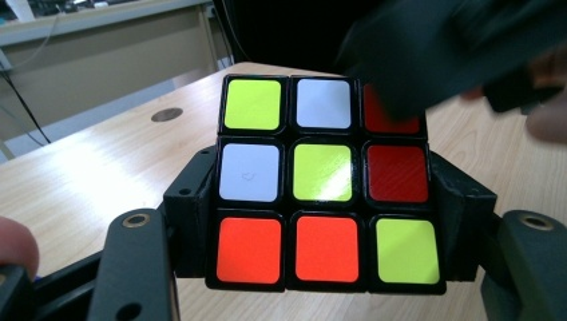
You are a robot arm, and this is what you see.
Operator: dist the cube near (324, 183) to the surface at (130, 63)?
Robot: Close to 170.8 cm.
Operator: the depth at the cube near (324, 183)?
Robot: Estimated at 7.8 cm.
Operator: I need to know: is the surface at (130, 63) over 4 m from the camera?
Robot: nope
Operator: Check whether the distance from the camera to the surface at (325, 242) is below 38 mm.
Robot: nope
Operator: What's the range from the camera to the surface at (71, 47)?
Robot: It's roughly 128.2 cm from the lens.
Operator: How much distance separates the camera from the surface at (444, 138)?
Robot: Roughly 31.7 cm.
